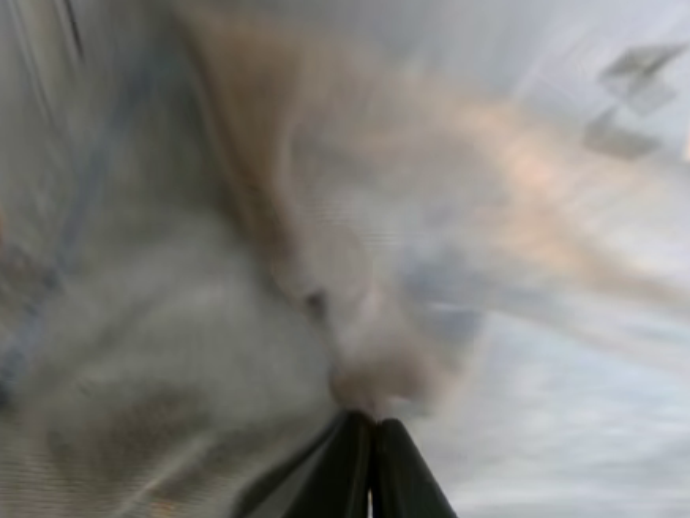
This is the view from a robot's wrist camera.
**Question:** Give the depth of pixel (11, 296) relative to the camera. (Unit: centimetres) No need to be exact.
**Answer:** Roughly 11 centimetres.

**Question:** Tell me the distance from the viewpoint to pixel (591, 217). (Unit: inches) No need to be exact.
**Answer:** Roughly 5 inches.

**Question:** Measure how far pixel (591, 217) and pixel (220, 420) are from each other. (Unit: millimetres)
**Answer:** My estimate is 102 millimetres.

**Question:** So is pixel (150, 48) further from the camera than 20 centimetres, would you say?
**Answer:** no

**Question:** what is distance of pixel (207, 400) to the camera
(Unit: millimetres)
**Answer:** Approximately 126 millimetres.

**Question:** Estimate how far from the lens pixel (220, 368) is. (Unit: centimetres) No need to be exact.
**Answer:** Roughly 12 centimetres.

